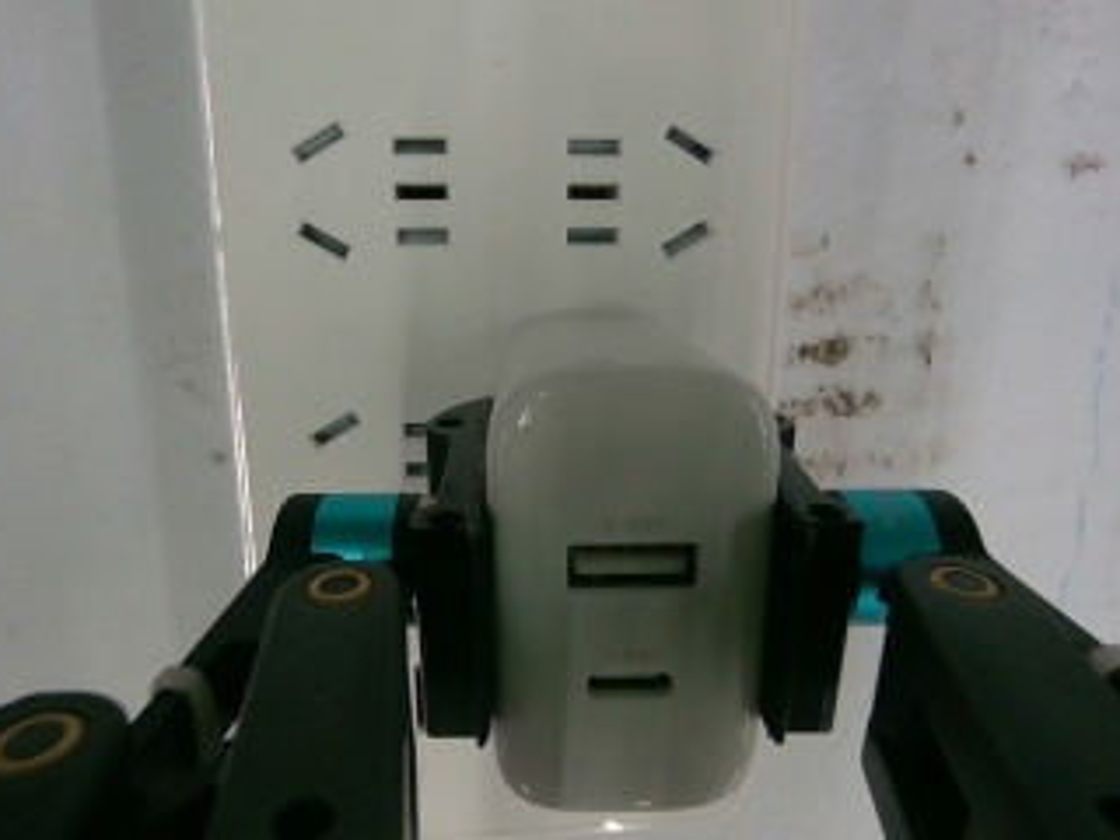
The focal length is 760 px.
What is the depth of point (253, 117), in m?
0.11
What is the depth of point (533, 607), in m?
0.08
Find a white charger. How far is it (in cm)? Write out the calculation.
Position in the image: (631, 428)
Edges: (495, 563), (768, 563)
Size in the image = 768 - 495 = 273 px
Physical size ≈ 2.9 cm
Distance = focal length × physical size / size in the image = 760 × 2.9 / 273 = 8.1 cm
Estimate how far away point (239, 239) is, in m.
0.11
